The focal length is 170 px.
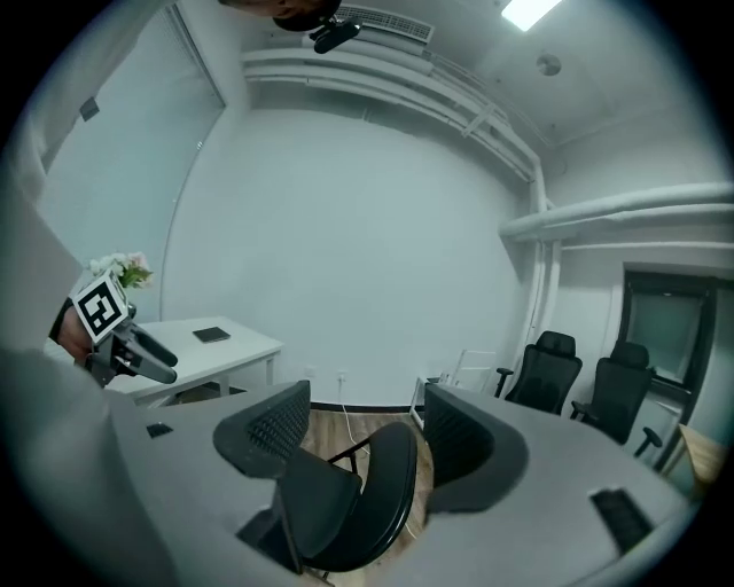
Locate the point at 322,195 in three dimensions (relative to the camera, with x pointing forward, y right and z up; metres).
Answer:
(1.206, -0.355, 0.788)

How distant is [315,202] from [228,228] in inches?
28.26

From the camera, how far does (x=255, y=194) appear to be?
1.094 m

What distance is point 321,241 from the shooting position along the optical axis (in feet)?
4.069

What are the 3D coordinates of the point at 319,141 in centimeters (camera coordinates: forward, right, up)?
(114.6, -41.7, 131.9)

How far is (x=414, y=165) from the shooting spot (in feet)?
4.367

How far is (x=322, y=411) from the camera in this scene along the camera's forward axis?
1.348 meters

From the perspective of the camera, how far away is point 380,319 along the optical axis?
1.386 metres

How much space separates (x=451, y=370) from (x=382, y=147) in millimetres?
2059

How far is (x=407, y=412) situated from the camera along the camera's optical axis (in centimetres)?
152.5

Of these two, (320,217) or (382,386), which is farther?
(382,386)

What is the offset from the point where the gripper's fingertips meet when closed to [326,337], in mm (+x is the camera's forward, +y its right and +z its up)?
(1204, -323, -263)

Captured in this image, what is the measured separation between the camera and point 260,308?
1.189m

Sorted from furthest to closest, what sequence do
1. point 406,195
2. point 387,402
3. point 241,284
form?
point 387,402 → point 406,195 → point 241,284

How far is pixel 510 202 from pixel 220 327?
119.33 inches

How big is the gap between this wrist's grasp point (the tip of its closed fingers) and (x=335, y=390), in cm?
148.9

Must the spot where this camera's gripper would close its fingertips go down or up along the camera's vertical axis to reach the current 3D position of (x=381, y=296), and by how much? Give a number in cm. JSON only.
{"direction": "up", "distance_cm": 5.9}

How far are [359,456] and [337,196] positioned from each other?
6.309 ft

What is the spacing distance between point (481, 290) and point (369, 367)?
1.324 metres

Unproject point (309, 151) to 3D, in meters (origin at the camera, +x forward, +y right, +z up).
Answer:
(1.140, -0.491, 1.199)

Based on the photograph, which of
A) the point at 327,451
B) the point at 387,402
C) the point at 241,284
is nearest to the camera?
the point at 327,451

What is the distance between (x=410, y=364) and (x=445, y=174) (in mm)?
1837

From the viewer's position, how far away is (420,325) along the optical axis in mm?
1467

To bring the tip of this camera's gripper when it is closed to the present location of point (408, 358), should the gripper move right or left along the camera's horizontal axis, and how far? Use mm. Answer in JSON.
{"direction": "right", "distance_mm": 364}

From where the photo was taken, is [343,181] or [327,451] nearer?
[327,451]

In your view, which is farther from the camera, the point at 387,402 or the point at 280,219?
the point at 387,402

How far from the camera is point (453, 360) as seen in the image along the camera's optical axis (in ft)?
5.208
